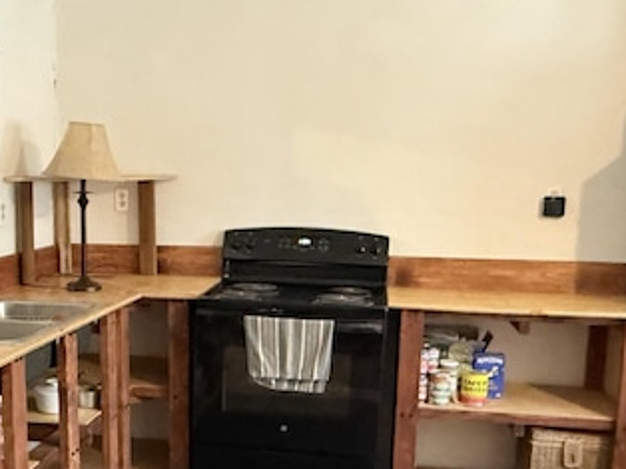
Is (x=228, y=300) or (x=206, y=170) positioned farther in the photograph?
(x=206, y=170)

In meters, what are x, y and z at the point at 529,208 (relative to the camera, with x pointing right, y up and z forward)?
(0.85, 0.09, 3.49)

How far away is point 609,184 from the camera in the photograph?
3.46 metres

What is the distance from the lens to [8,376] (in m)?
1.99

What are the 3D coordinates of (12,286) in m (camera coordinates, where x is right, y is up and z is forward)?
(-1.17, -0.20, 3.13)

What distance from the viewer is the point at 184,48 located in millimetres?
3569

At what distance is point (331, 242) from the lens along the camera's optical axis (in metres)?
3.50

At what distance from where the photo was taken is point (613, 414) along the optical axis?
3113 millimetres

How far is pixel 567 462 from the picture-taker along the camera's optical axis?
3100 millimetres

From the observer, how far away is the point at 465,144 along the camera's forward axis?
11.5 feet

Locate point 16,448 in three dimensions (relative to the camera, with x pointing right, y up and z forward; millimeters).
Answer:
(-760, -548, 2035)

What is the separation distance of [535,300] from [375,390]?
71cm

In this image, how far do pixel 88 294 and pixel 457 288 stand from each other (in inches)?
58.4

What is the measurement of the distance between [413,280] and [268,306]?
30.3 inches

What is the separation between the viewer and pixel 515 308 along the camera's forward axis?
3.04 meters

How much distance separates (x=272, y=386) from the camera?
301cm

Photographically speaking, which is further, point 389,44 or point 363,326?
point 389,44

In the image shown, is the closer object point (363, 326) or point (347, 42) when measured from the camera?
point (363, 326)

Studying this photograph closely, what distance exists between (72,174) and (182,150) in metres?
0.72

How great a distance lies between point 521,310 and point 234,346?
1014mm

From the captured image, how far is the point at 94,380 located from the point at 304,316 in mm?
806
